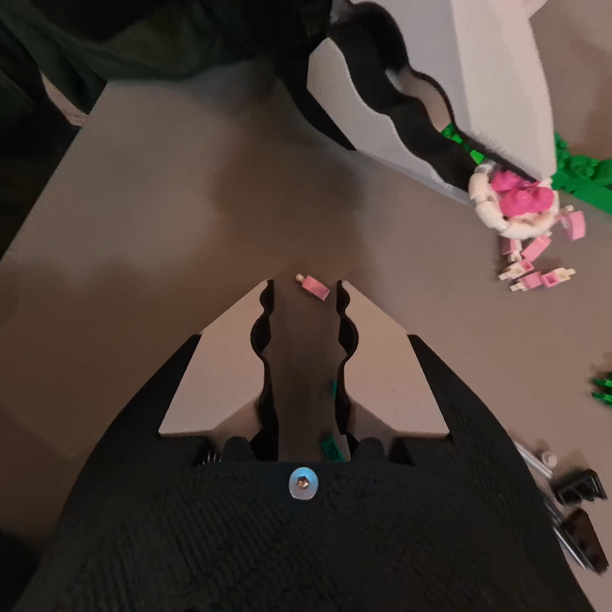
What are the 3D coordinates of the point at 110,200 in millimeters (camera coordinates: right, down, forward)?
(-129, -70, 170)

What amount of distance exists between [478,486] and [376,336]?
4.9 cm

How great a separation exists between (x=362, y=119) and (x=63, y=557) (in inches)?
5.84

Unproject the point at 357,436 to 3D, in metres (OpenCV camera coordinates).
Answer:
(0.015, 0.037, 0.073)

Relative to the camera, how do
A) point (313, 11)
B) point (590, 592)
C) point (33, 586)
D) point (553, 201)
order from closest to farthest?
1. point (33, 586)
2. point (553, 201)
3. point (313, 11)
4. point (590, 592)

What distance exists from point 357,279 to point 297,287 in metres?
0.04

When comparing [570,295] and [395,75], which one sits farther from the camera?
[570,295]

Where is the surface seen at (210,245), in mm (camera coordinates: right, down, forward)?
(-61, -38, 164)

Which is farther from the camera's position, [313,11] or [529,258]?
[529,258]

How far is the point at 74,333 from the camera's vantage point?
0.15 metres

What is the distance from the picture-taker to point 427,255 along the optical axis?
0.16 meters

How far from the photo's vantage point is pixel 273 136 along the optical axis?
0.589 feet

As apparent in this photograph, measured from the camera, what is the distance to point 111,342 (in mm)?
153

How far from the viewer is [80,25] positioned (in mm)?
92

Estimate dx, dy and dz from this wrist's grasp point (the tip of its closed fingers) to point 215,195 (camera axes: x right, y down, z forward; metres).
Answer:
(-0.060, -0.060, 0.018)

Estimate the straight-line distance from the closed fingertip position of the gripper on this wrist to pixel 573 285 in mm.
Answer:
167

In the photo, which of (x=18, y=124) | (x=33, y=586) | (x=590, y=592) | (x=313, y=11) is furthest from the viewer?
(x=18, y=124)

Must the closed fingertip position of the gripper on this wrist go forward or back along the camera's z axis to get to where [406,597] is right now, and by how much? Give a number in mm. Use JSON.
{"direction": "back", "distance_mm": 115}

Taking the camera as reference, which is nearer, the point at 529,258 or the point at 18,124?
the point at 529,258

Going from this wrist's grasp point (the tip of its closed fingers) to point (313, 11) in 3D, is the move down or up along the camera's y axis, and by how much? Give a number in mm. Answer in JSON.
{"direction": "up", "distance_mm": 105}

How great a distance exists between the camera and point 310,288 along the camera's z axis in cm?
15.3

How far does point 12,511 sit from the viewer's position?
0.14 meters

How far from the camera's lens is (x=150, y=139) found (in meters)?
0.18

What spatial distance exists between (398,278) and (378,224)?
0.04 meters

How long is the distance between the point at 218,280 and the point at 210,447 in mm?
114

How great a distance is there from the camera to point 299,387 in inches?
5.84

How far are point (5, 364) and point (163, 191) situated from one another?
0.14 metres
